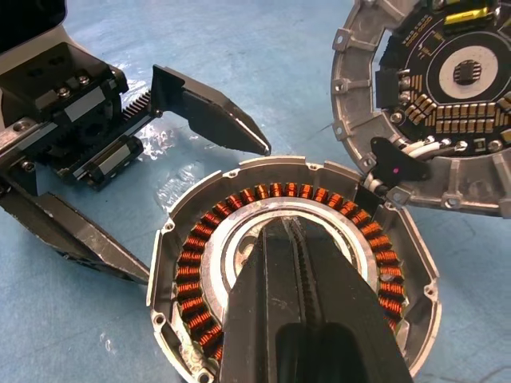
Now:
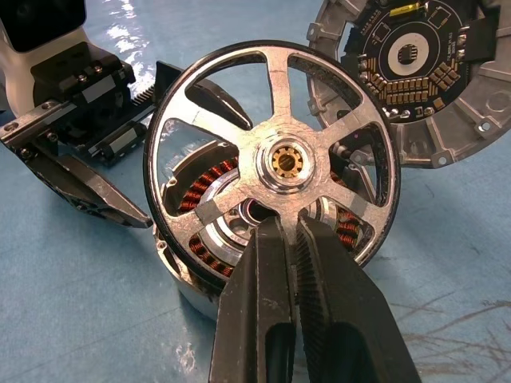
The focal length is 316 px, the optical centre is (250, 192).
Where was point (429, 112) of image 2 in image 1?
[495, 147]
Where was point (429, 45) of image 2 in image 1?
[498, 63]
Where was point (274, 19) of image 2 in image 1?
[276, 17]
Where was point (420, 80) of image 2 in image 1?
[483, 106]
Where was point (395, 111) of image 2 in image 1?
[447, 141]
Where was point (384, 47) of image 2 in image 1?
[434, 62]
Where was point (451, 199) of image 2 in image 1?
[494, 235]
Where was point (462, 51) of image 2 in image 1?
out of view
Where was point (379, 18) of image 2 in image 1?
[429, 26]
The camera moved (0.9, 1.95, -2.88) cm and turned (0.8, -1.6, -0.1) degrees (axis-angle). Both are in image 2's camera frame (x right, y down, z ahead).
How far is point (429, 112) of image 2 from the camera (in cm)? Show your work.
Same point in image 1: (495, 147)
Lens distortion: too large to triangulate
Estimated depth ≈ 12.6 cm
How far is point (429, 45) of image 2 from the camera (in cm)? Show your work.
Same point in image 1: (498, 63)
Lens distortion: too large to triangulate
Estimated depth ≈ 12.3 cm
